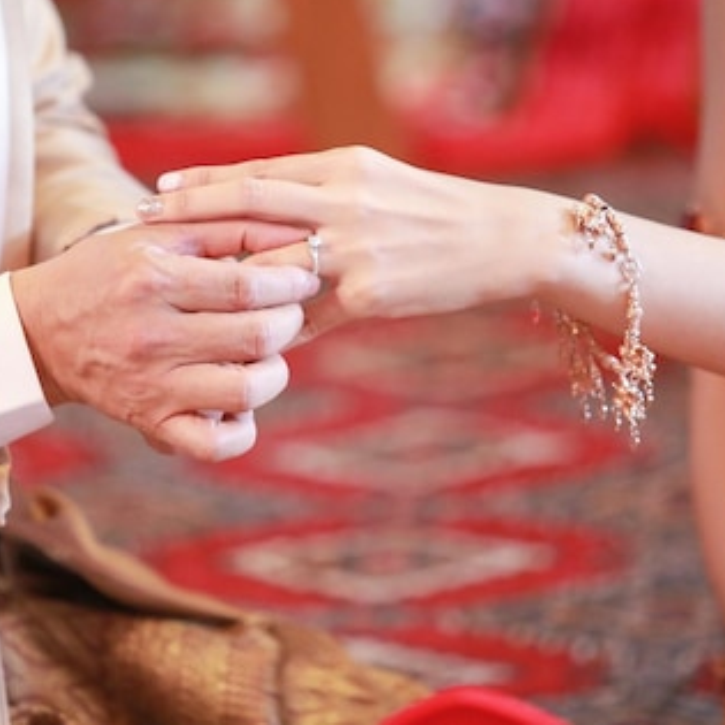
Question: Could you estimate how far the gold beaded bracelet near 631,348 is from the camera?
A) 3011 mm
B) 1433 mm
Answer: B

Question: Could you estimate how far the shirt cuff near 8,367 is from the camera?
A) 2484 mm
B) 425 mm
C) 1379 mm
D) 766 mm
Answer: C

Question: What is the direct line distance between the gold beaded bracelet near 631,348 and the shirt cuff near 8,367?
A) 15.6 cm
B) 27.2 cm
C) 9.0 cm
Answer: B

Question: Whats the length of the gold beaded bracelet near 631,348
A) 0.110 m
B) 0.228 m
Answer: A

